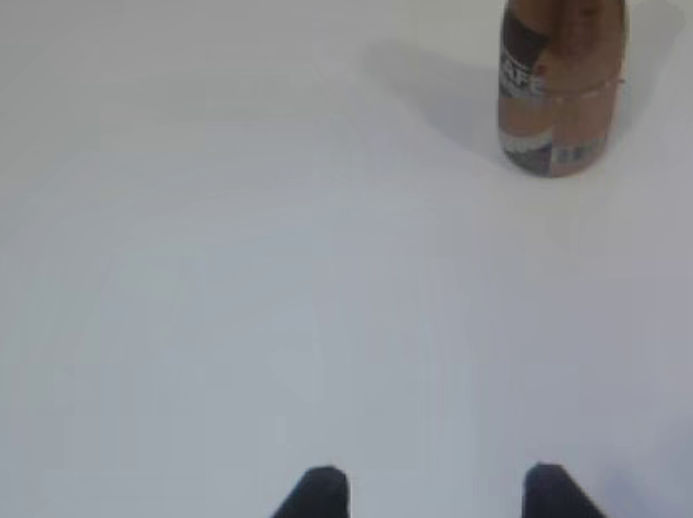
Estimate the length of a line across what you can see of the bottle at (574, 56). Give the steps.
Actual size ≈ 5.5 cm
Opposite edges: (500, 54), (623, 58)
Apparent size = √((623 − 500)² + (58 − 54)²) = 123 px
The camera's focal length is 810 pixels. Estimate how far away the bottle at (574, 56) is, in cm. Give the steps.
Depth = focal length × actual size / apparent size = 810 × 5.5 / 123 = 36.2 cm
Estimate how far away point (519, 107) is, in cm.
39.0
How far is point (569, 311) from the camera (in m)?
0.381
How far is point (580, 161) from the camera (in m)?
0.415
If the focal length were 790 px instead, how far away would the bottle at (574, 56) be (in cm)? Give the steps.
Depth = focal length × actual size / apparent size = 790 × 5.5 / 123 = 35.3 cm
